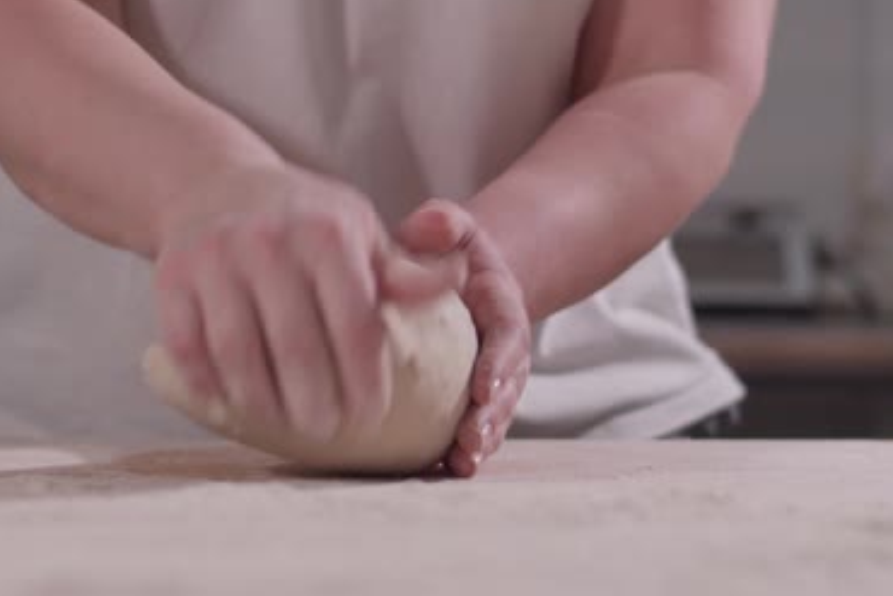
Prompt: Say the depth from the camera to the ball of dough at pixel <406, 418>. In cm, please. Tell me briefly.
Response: Close to 119.6 centimetres.

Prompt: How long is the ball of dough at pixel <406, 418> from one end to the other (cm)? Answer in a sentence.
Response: It comes to about 14.6 centimetres.

